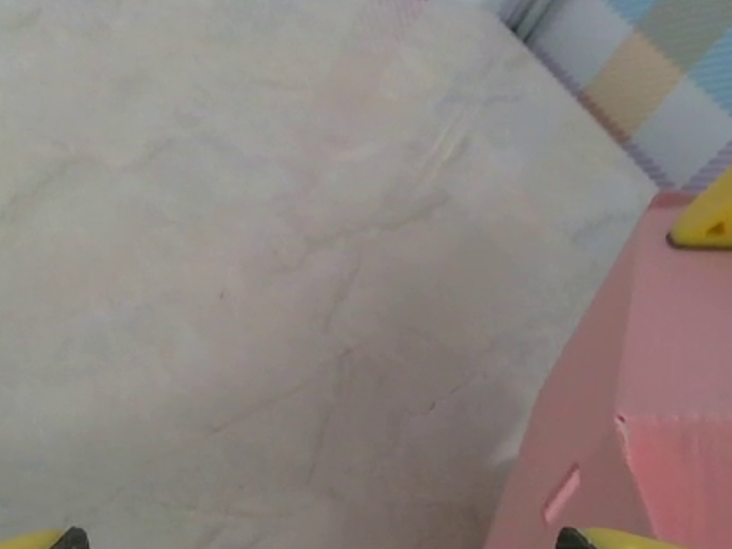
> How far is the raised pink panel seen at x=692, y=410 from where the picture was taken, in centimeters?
15.1 centimeters
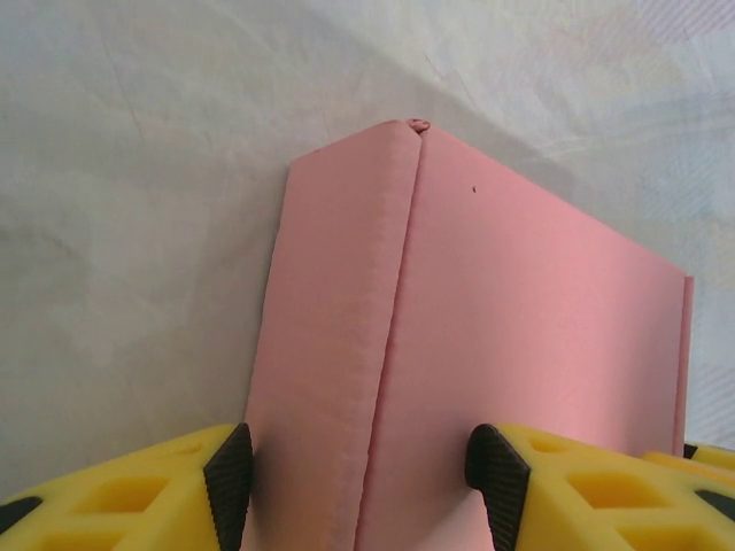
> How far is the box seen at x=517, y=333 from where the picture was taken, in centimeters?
9.6 centimeters
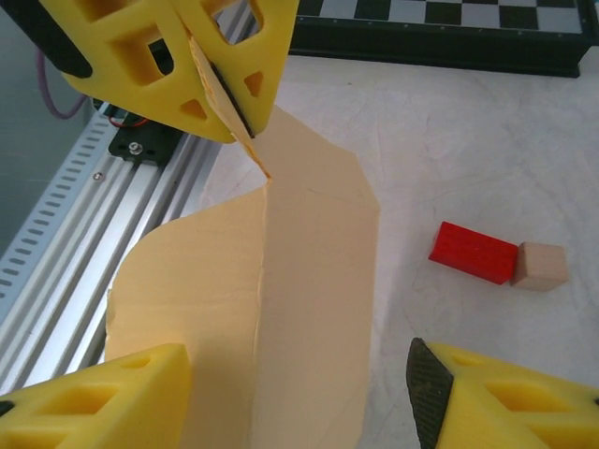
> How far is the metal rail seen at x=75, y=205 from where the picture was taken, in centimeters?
37.9 centimeters
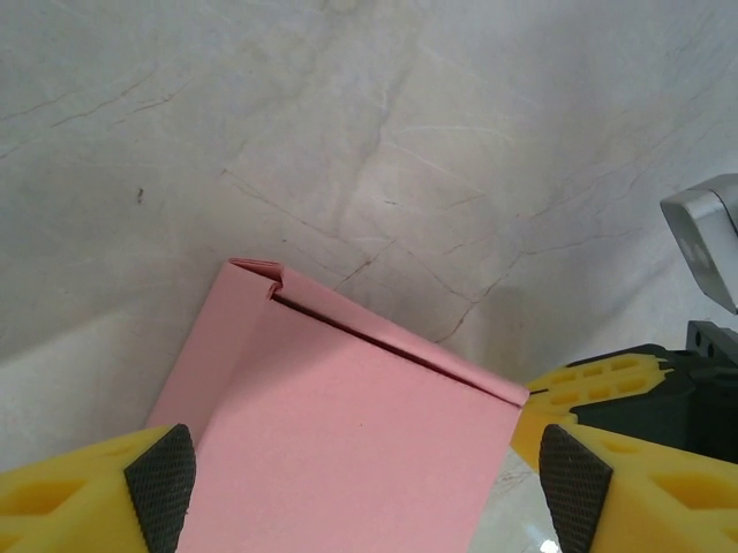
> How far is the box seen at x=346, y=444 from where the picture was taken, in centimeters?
11.8 centimeters
